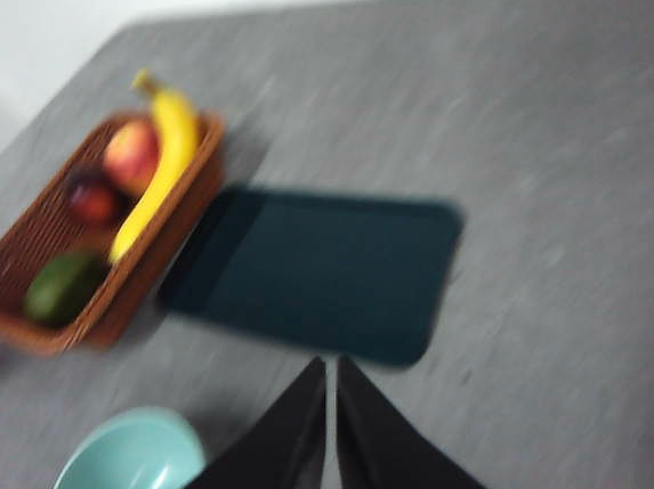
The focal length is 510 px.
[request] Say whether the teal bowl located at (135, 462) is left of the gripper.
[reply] Yes.
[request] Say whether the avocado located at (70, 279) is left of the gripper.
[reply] Yes.
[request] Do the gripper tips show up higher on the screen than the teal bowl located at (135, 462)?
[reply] Yes.
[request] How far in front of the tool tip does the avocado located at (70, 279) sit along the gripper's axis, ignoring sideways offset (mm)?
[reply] Around 338 mm forward.
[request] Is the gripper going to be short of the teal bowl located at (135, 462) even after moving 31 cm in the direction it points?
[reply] No.
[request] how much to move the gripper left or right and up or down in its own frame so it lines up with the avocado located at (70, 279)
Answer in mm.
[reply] Move the gripper 242 mm left and 129 mm down.
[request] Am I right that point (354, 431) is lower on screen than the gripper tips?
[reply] Yes.
